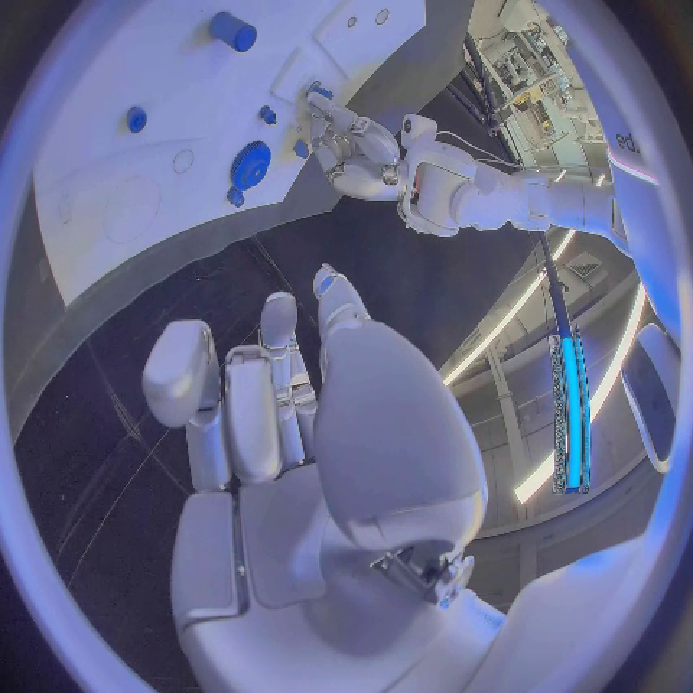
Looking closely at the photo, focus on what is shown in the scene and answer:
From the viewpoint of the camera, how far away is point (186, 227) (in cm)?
19.6

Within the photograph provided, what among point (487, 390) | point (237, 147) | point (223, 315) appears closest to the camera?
point (237, 147)

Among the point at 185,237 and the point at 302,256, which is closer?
the point at 185,237

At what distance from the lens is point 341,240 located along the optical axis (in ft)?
3.304

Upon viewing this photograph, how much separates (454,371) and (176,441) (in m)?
2.720

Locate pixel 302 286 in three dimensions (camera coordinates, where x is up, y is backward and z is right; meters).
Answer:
(0.270, -1.074, -0.210)

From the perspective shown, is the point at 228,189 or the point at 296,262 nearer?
the point at 228,189

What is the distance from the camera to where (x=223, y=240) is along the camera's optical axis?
30.3cm

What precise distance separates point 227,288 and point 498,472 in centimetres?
341.2

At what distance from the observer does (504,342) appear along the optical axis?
2.402 m

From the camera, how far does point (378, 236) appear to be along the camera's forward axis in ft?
3.288

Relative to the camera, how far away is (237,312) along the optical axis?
80.9 cm

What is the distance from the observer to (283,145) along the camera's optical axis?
229mm

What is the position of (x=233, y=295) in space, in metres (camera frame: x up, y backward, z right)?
(0.185, -0.795, -0.481)

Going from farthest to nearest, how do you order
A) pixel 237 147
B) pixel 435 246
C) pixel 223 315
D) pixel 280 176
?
pixel 435 246 → pixel 223 315 → pixel 280 176 → pixel 237 147

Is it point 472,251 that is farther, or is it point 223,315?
point 472,251

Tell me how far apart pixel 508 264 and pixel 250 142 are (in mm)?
1620

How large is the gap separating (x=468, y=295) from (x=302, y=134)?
4.137 feet

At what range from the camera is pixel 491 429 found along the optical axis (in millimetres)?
2178

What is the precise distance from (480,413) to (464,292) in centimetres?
205.1

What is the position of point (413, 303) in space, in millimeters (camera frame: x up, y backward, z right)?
(206, -1126, 450)

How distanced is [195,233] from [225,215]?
0.057 metres

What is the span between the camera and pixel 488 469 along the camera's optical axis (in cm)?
209.1
